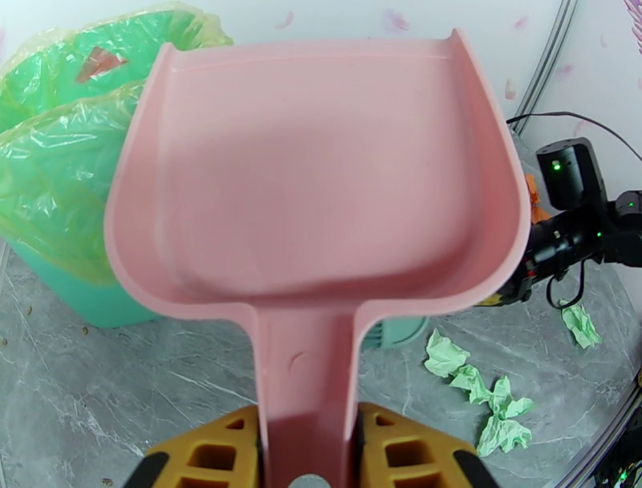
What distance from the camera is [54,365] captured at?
279 mm

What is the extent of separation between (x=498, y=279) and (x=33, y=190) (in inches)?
8.38

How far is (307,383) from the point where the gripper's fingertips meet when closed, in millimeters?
26

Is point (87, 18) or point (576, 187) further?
point (87, 18)

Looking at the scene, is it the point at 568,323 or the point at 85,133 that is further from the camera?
the point at 568,323

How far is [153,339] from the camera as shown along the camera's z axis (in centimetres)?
32.3

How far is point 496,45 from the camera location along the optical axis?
53.7cm

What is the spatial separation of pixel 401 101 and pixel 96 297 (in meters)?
0.276

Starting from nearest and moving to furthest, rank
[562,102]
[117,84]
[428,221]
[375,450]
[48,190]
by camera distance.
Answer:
[375,450]
[428,221]
[48,190]
[117,84]
[562,102]

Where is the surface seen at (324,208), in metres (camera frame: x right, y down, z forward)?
(0.004, -0.015, 0.120)

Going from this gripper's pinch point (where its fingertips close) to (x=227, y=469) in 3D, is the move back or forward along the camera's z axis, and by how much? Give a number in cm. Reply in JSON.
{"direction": "back", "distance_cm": 1.9}

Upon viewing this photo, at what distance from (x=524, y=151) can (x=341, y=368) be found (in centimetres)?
82.2

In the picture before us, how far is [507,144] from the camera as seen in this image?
0.296ft

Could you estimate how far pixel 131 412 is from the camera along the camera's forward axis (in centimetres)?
27.3

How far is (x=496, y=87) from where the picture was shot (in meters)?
0.642

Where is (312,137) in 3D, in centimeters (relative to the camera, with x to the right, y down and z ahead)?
(0.0, -4.4, 12.5)

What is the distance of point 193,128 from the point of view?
5.02 inches

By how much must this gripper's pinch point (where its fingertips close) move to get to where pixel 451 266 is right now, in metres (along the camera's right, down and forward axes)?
(0.046, -0.043, 0.021)

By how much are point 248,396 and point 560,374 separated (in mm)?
415

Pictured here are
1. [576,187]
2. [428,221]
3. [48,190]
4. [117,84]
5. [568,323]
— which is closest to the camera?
[428,221]

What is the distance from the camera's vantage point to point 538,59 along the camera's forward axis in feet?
1.900

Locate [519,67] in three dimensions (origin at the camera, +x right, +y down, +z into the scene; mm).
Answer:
(504, -447, 598)

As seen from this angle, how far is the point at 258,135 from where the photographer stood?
4.97 inches

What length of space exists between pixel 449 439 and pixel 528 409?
377 millimetres

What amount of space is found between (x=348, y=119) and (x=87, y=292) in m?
0.250

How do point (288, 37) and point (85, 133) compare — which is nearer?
point (85, 133)

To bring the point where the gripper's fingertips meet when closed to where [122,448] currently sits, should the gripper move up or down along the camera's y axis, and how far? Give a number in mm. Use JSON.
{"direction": "down", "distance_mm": 147}
